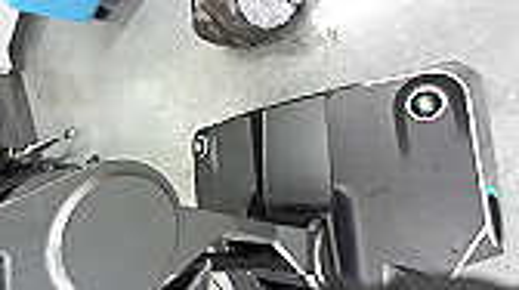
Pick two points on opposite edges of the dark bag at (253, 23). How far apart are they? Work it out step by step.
True size ≈ 28.1 cm
Opposite edges: (193, 23), (288, 23)
Size in the image = 288 - 193 = 95 px
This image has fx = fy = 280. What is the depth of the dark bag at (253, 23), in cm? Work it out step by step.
Depth = focal length × true size / size in the image = 280 × 28.1 / 95 = 82.8 cm
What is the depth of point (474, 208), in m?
0.41
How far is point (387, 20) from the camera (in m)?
0.71
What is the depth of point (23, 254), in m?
0.22
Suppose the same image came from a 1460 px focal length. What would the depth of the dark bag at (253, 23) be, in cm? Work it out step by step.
Depth = focal length × true size / size in the image = 1460 × 28.1 / 95 = 431.9 cm
